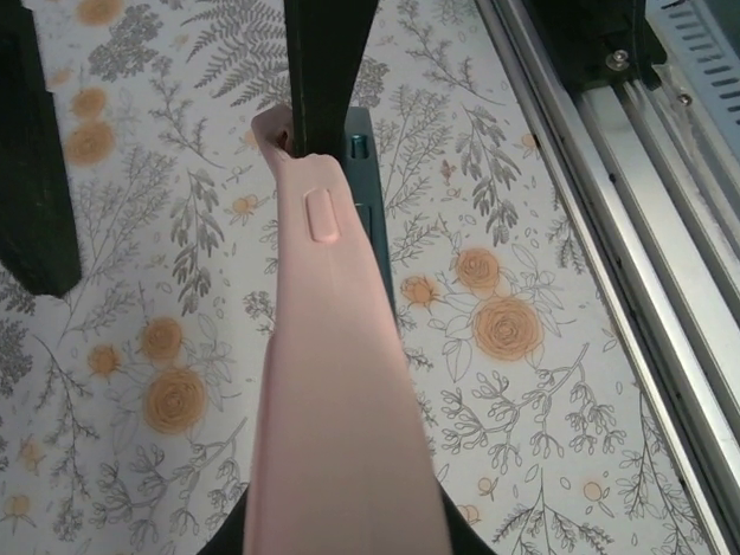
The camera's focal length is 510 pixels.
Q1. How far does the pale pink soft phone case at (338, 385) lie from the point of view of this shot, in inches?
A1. The depth is 2.2 inches.

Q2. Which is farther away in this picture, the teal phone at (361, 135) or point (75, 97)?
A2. Looks like point (75, 97).

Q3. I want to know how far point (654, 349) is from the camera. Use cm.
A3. 30.4 centimetres.

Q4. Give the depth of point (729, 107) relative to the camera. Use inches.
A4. About 14.0 inches.

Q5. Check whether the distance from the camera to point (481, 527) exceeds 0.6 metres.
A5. no

